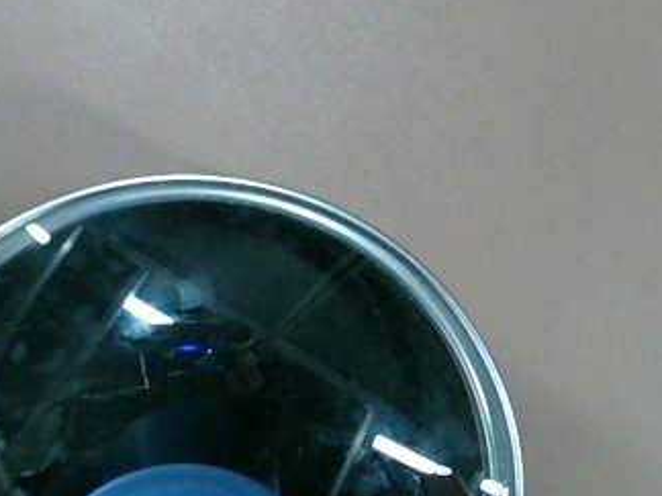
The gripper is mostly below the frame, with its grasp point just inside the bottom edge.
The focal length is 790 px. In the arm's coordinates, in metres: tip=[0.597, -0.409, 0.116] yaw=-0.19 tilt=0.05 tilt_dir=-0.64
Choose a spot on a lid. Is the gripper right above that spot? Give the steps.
Lid: at (174, 319)
Where the gripper would land: (205, 493)
Gap right in the picture ~ -0.008 m
Gap up in the picture ~ 0.024 m
Picture right, in the arm's axes = (cos(yaw), sin(yaw)) = (cos(-0.19), sin(-0.19)) = (0.982, -0.189)
Picture up, in the arm's axes = (-sin(yaw), cos(yaw)) = (0.189, 0.982)
Move = gap right * picture right + gap up * picture up = -0.008 * (0.982, -0.189) + 0.024 * (0.189, 0.982) = (-0.003, 0.025) m
New position = tip + move = (0.597, -0.409) + (-0.003, 0.025) = (0.594, -0.384) m
Length of the move = sqrt((-0.003)**2 + 0.025**2) = 0.025 m
Lined up (within 0.02 m)? 0.025 >= 0.02, so no
